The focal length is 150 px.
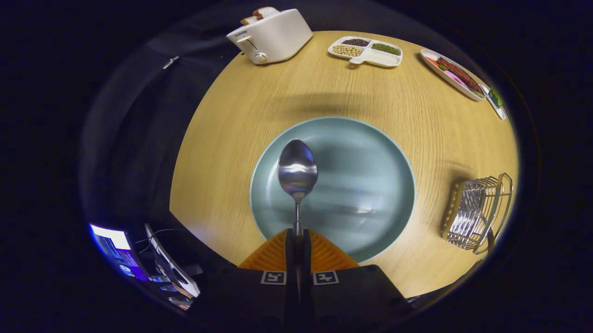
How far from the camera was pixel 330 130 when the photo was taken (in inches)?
7.48

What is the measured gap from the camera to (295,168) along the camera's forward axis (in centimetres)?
13.9

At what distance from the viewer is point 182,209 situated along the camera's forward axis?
0.292 metres

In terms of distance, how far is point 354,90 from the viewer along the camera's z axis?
0.203 meters

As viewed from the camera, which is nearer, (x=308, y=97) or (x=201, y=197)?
(x=308, y=97)

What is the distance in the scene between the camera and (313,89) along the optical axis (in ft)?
0.752

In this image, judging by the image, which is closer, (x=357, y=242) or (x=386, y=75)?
(x=357, y=242)

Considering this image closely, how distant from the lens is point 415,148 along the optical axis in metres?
0.157

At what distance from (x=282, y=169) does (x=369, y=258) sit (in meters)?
0.149

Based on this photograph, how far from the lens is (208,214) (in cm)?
25.0

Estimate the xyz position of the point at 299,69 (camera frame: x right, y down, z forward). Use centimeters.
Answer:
(-0.1, -25.7, 25.4)

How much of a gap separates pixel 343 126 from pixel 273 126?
116 millimetres

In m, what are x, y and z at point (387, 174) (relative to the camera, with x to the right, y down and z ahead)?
(0.105, 0.002, 0.162)

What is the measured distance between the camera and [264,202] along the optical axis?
19.7 centimetres

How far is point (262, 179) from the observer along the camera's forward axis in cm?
20.0

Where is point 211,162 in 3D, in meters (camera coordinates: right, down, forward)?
(-0.180, -0.024, 0.271)

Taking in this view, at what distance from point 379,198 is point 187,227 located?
409 mm

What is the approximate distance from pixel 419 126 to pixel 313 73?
225 mm

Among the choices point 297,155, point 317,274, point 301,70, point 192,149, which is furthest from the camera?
point 192,149

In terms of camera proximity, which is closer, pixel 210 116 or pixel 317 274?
pixel 317 274

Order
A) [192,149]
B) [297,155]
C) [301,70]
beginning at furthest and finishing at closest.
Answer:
1. [192,149]
2. [301,70]
3. [297,155]

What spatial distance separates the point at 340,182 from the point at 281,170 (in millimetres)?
78

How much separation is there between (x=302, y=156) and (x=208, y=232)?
0.266 m
